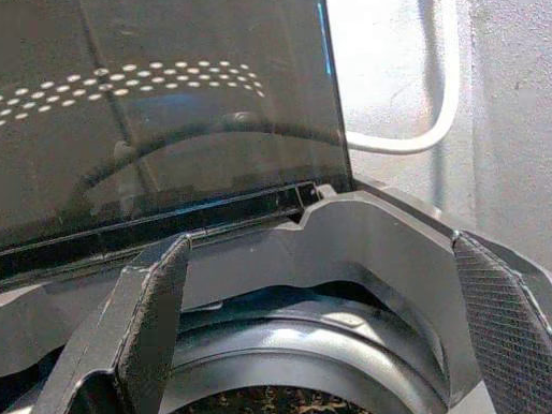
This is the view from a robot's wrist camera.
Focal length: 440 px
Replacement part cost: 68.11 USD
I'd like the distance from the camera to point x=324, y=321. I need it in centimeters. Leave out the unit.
47.2
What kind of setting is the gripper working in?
At an open top-load washing machine by a wall
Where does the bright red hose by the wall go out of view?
The hose is white, not red; it runs behind the lid.
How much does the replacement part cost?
68.11 USD
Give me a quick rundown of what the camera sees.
The gripper's two dark textured fingers are over an open top-load washer with a grey rim. Its dark see-through lid is raised and reflects a curved row of bright dots. Inside the tub there's something dark with a brownish pattern, and a white hose runs along the pale wall behind.
